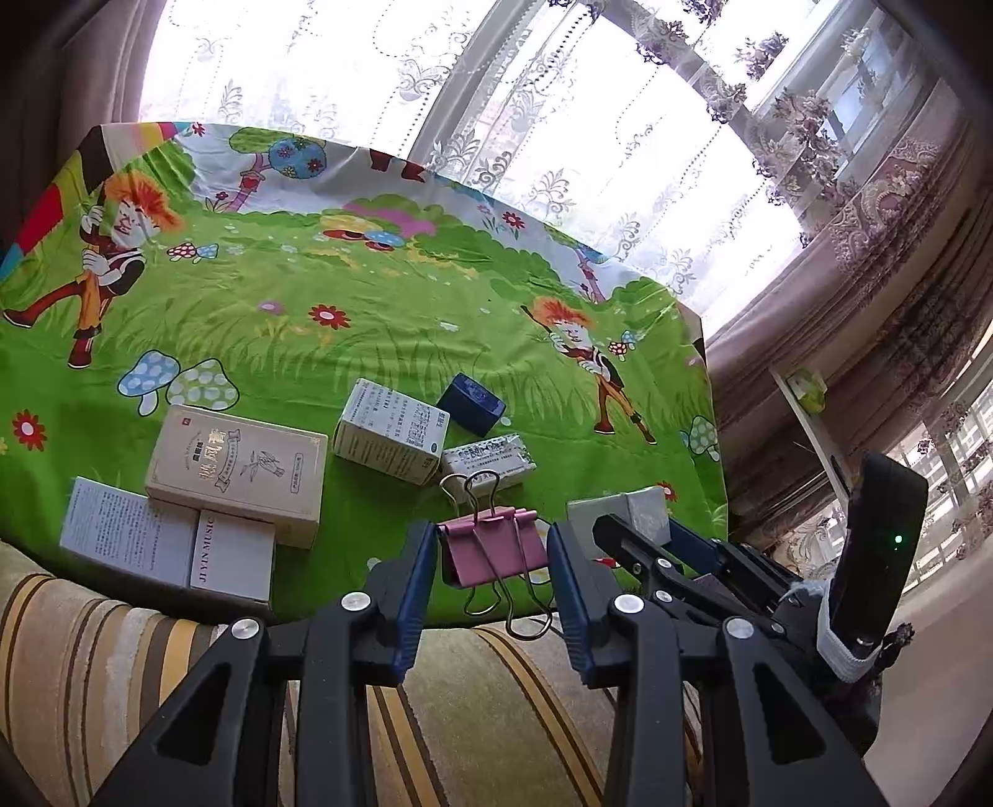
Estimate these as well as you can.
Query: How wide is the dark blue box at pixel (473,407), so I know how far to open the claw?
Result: 4.8cm
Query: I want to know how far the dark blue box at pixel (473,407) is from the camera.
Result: 30.7cm
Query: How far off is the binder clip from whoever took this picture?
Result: 11.7cm
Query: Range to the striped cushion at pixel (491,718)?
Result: 12.8cm
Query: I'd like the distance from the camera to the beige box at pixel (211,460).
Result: 15.4cm
